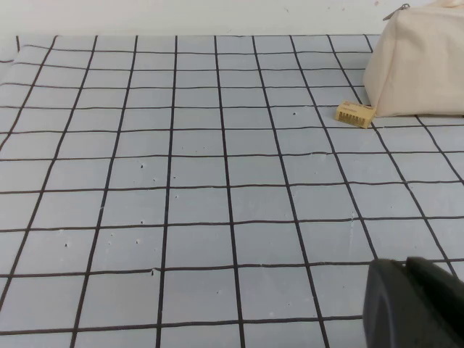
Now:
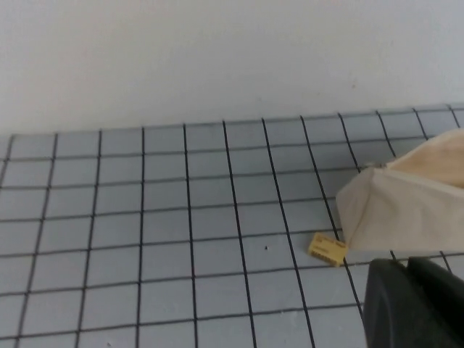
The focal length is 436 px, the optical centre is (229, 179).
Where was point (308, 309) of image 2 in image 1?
[337, 153]
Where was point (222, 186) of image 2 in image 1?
[250, 75]
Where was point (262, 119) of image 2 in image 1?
[289, 35]
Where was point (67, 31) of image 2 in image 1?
out of view
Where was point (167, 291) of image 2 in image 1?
[198, 136]
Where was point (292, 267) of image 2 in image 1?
[320, 126]
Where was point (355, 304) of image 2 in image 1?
[385, 152]
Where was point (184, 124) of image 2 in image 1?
[215, 35]
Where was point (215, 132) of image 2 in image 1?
[243, 41]
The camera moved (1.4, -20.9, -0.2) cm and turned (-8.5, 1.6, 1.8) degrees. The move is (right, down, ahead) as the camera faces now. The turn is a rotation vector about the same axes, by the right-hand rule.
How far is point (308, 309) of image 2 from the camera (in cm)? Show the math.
In image 1: (337, 153)
Lens distortion: small
With the camera's turn undone = (337, 153) rotated by (8.5, -1.6, -1.8) degrees = (324, 84)
Shift in y = 84 - 309 = -225 px
Pixels from centre = 84 - 179 = -95 px
Depth = (focal length * move down - pixels from centre * move ahead) / shift = (436 * (-20.9) - (-95) * (-0.2)) / (-225) = (-9112.4 - 19) / (-225) = -9131.4 / (-225) = 40.6 cm
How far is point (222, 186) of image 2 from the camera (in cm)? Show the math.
In image 1: (250, 75)
Lens distortion: small
With the camera's turn undone = (250, 75) rotated by (8.5, -1.6, -1.8) degrees = (234, 3)
Shift in y = 3 - 186 = -183 px
Pixels from centre = 3 - 179 = -176 px
Depth = (focal length * move down - pixels from centre * move ahead) / shift = (436 * (-20.9) - (-176) * (-0.2)) / (-183) = (-9112.4 - 35.2) / (-183) = -9147.6 / (-183) = 50.0 cm
